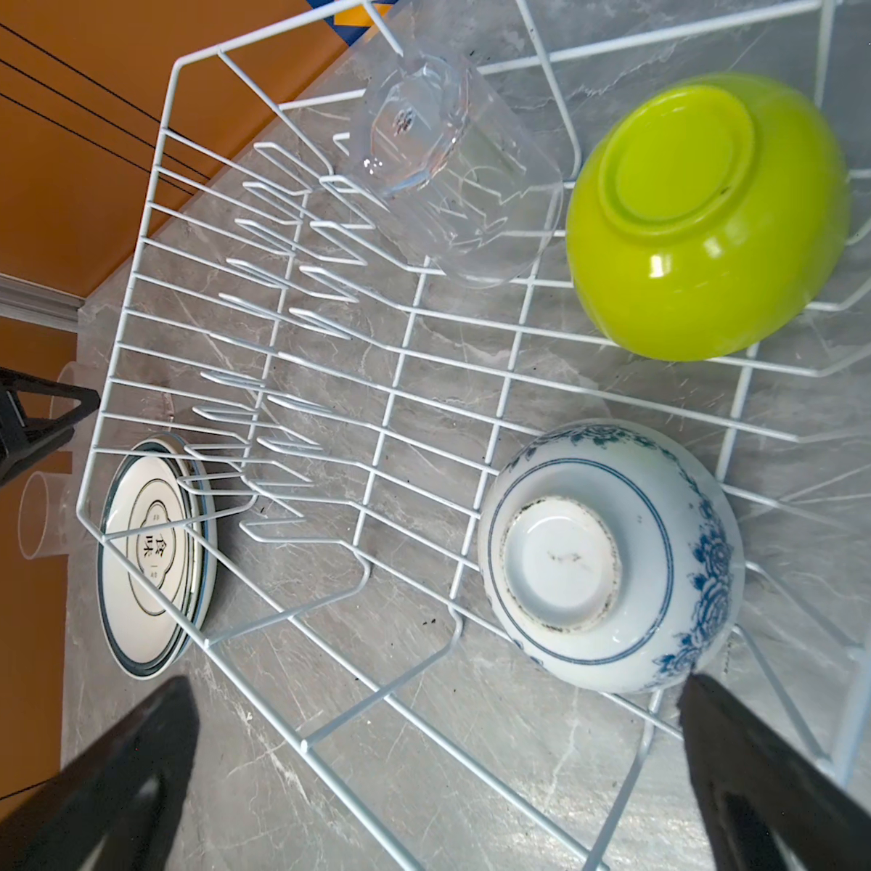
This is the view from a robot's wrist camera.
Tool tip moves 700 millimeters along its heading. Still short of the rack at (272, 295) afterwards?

no

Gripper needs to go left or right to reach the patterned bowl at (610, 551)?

right

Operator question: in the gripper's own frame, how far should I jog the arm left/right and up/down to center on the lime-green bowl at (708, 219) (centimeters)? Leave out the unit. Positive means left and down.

-9.7, -7.0

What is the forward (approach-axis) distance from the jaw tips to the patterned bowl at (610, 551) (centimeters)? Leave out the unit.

7.5

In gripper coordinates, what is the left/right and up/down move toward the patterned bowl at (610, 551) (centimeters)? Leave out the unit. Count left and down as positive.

-6.5, 3.0

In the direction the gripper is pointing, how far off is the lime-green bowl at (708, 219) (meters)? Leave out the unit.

0.119

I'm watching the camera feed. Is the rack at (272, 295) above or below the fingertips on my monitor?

above

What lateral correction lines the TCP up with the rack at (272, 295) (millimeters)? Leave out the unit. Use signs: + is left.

148

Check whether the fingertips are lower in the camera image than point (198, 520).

yes

